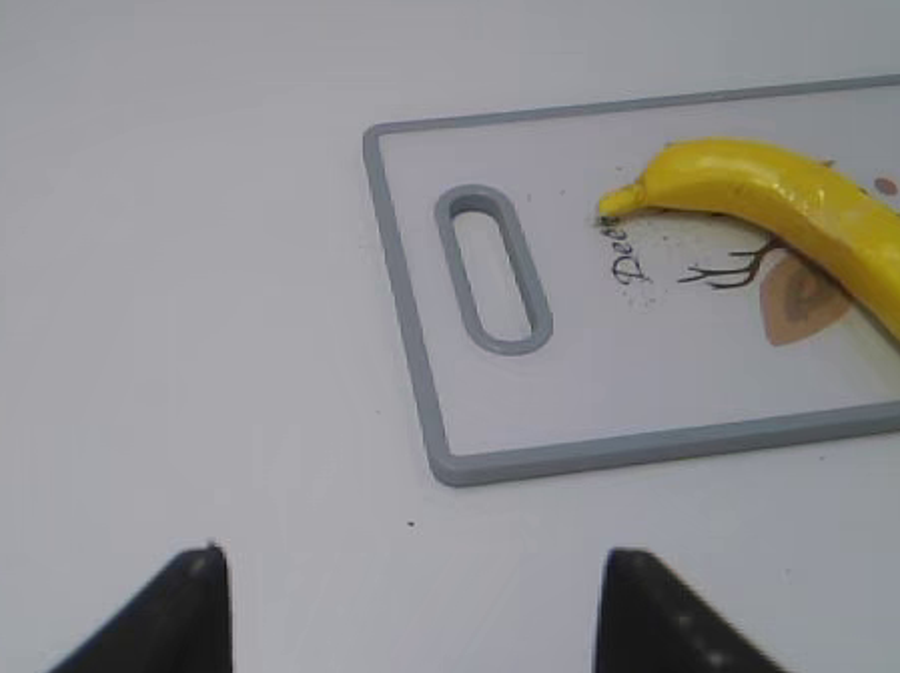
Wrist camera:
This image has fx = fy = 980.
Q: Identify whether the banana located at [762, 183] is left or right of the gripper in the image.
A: Right for the banana located at [762, 183].
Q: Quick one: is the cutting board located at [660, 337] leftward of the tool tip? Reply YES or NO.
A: NO.
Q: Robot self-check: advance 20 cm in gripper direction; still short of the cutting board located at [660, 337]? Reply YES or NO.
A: YES.
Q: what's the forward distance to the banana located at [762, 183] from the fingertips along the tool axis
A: About 36.1 cm along the axis.
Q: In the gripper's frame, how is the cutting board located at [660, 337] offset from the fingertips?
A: The gripper should go 11.3 cm right, 7.0 cm down and 31.4 cm forward.
